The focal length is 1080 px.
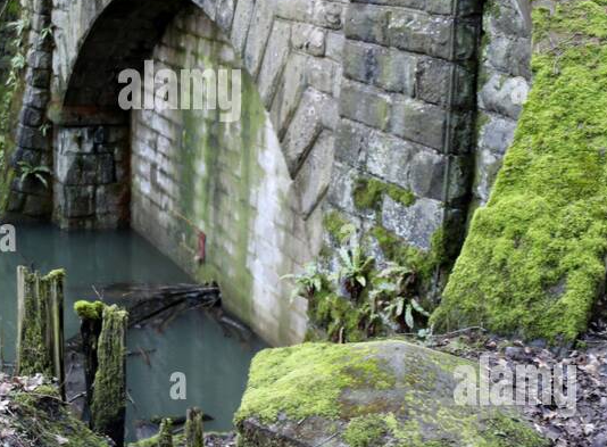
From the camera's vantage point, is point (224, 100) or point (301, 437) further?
point (224, 100)

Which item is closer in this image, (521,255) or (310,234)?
(521,255)

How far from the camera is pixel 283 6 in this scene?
728 cm

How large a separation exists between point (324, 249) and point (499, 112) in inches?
67.8

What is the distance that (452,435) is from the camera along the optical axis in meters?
3.95

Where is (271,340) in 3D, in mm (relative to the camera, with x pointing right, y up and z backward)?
(-287, -993, -9322)

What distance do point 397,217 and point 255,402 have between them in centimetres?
206

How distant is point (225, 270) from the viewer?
10.4 m

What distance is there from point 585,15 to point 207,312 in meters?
5.73

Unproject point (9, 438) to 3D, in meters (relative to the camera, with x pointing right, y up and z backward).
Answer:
(-1.23, -0.90, -4.50)

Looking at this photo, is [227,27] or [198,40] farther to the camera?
[198,40]

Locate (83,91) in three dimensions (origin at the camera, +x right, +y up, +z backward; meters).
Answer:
(-2.58, 1.54, -12.39)

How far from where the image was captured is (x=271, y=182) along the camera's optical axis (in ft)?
30.4

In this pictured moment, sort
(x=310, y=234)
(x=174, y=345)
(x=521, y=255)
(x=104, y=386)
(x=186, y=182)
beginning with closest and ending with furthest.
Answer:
(x=521, y=255)
(x=104, y=386)
(x=310, y=234)
(x=174, y=345)
(x=186, y=182)

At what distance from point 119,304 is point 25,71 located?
12.8 ft

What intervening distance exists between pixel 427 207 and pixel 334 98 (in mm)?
1257

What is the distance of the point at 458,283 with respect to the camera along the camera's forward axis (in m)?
5.03

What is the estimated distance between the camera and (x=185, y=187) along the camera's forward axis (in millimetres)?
11411

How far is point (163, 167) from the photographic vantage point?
39.8 ft

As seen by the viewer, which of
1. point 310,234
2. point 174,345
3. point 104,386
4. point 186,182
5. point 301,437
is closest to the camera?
point 301,437

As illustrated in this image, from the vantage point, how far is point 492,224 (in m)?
5.01

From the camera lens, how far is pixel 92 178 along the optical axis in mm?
12950

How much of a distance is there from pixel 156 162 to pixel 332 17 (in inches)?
234
